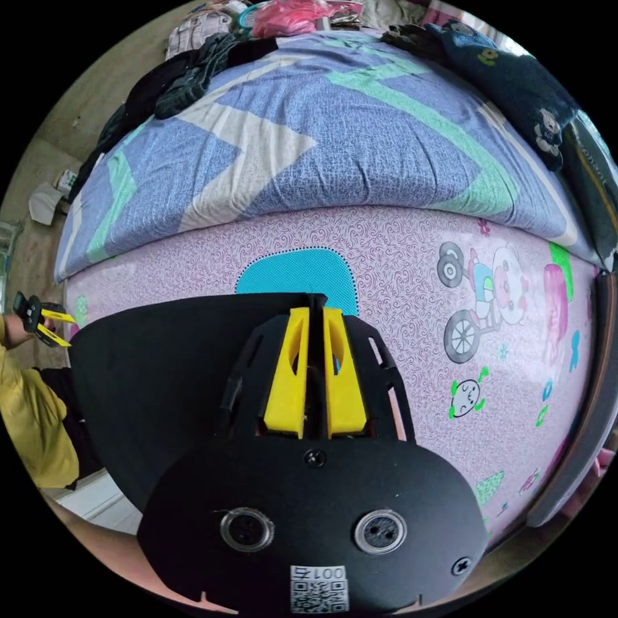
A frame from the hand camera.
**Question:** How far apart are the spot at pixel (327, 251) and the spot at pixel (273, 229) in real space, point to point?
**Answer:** About 0.062 metres.

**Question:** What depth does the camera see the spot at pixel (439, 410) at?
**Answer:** About 0.152 metres.

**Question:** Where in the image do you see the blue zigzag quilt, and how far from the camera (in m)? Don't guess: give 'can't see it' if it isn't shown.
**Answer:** (337, 151), 0.151 metres

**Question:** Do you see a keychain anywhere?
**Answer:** Nope.

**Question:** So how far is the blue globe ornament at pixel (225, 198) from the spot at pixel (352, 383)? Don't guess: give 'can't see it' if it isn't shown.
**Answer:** can't see it

